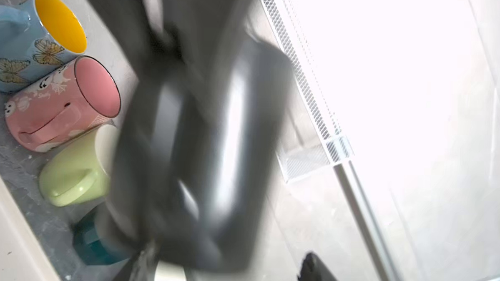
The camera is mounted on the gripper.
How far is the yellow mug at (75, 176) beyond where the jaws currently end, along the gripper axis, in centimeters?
19.4 cm
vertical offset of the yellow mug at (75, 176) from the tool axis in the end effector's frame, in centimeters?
down by 12.7 cm
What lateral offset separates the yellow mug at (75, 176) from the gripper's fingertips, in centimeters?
left by 18.1 cm
